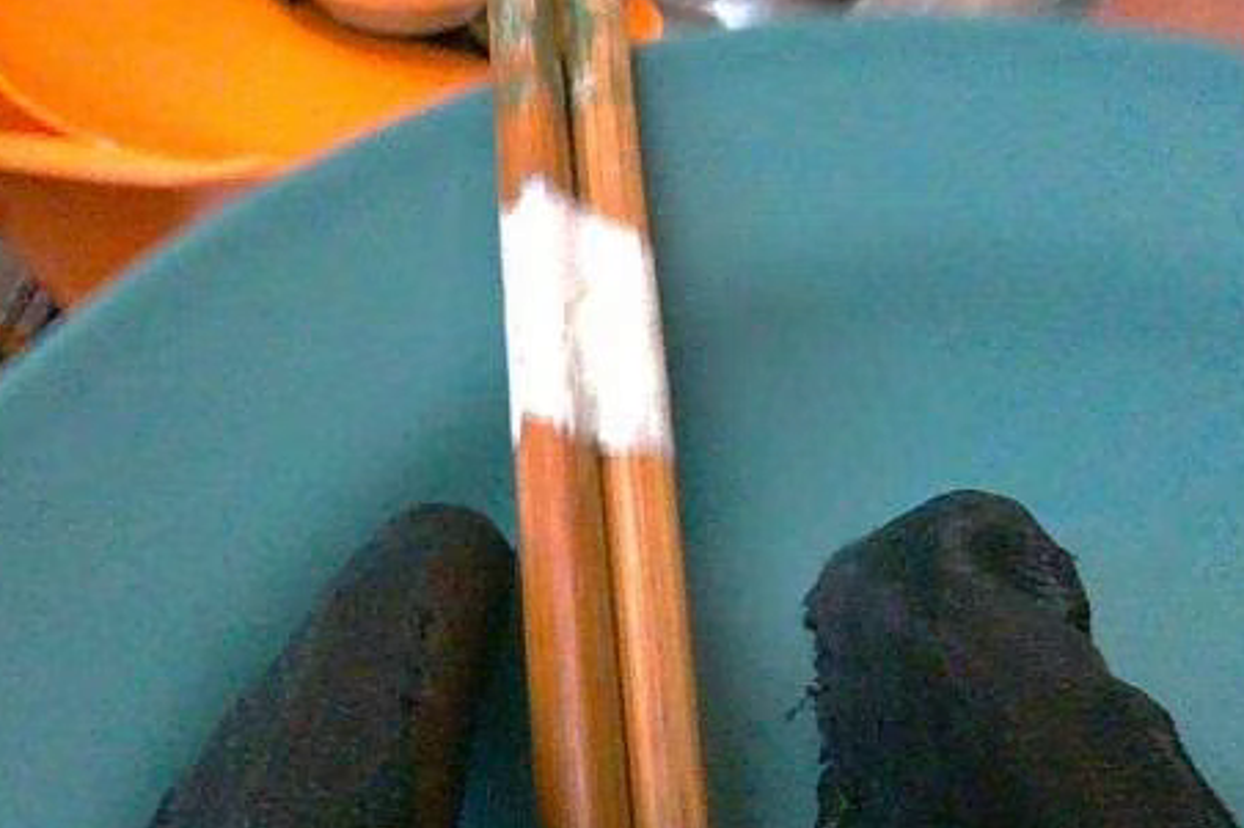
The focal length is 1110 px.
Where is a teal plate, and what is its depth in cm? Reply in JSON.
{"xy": [1129, 284], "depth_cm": 12.1}
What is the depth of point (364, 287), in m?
0.106
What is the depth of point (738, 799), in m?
0.098
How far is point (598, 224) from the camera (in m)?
0.107
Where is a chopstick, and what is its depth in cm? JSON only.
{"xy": [579, 262], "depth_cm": 10.6}
